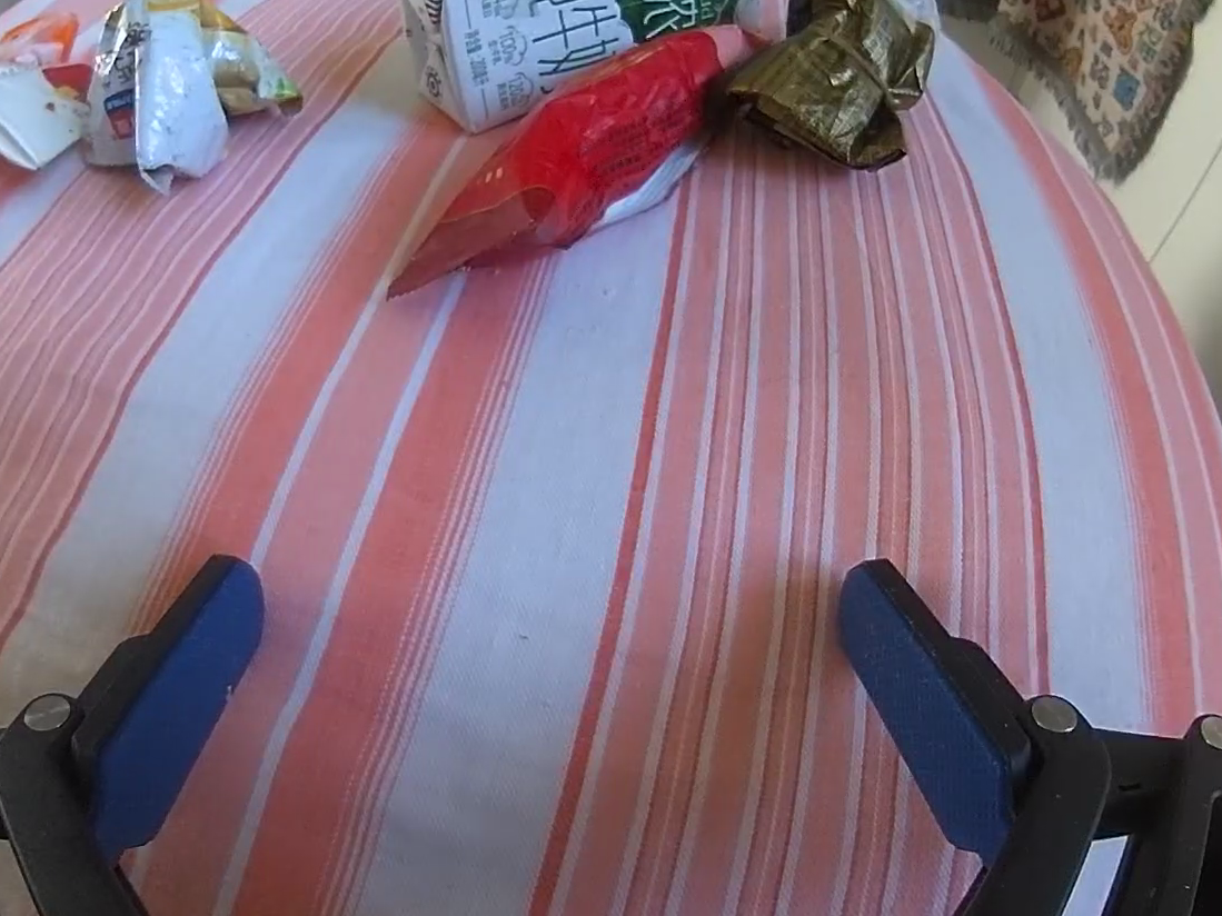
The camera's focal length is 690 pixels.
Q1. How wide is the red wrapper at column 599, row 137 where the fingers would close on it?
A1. About 2.7 centimeters.

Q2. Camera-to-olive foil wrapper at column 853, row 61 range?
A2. About 15.8 centimeters.

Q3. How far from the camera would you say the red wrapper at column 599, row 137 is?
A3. About 14.5 centimeters.

